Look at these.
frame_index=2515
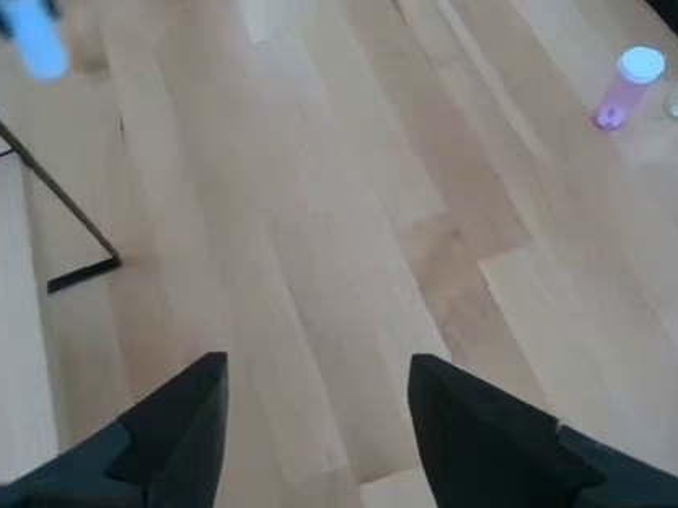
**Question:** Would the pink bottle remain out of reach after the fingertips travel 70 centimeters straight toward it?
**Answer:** nope

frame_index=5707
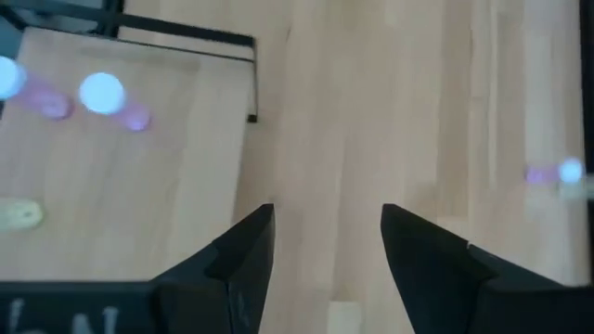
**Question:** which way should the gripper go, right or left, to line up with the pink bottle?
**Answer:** left

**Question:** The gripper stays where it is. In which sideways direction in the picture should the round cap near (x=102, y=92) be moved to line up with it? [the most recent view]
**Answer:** right

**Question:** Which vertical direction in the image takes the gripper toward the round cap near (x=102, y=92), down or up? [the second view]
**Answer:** up

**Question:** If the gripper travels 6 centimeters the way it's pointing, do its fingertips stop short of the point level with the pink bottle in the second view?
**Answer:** yep

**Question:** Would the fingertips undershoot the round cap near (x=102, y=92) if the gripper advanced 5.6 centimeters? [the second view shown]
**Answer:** yep

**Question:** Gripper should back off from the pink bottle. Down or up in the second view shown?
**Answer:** down

